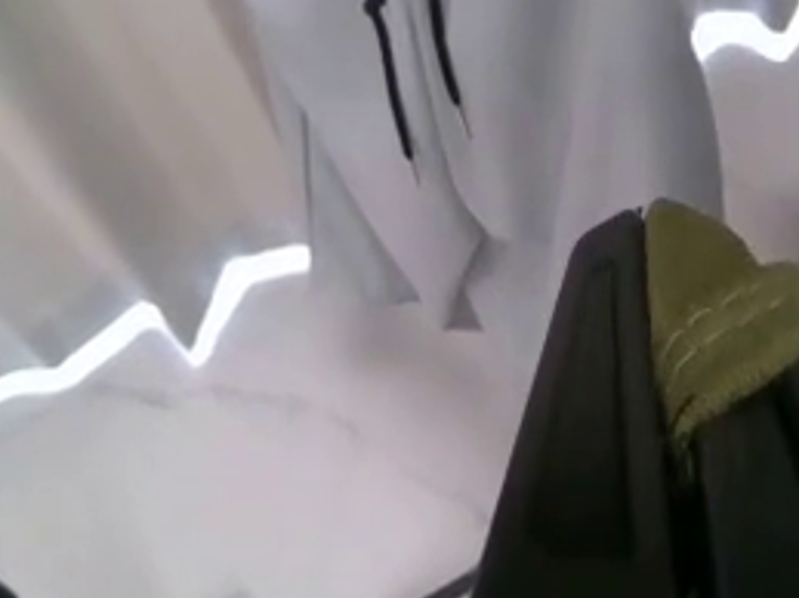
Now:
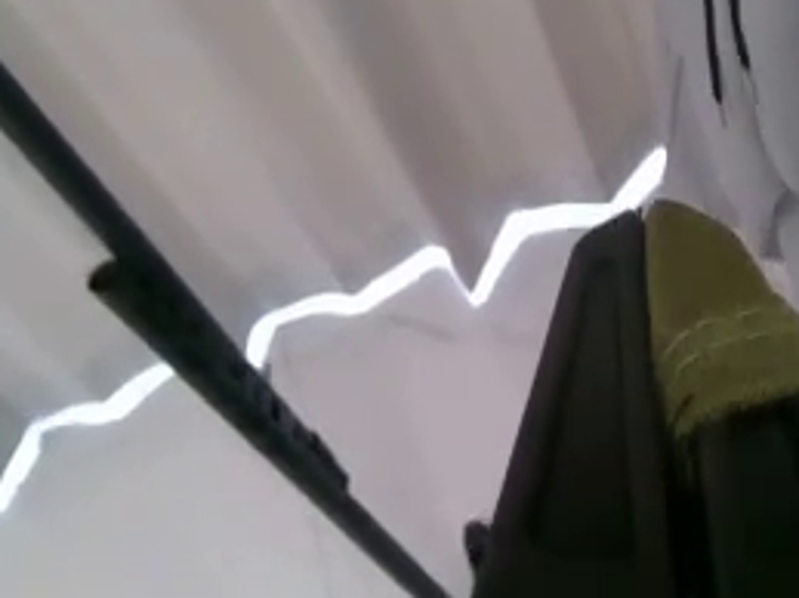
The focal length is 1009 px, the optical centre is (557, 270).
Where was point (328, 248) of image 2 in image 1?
[17, 318]
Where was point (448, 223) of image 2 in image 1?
[157, 278]
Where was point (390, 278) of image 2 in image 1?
[97, 346]
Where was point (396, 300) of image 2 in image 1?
[107, 369]
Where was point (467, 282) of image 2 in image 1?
[184, 341]
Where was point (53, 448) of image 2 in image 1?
out of view
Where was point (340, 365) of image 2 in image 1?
[42, 448]
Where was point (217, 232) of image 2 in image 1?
out of view
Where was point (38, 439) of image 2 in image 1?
out of view
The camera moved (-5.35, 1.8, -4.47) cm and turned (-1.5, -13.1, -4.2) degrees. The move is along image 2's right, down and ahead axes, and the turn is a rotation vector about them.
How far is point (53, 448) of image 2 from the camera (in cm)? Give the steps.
Same point in image 1: out of view, so can't triangulate
Depth ≈ 144.9 cm
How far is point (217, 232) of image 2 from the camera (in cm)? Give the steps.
Same point in image 1: out of view, so can't triangulate
Depth ≈ 134.8 cm
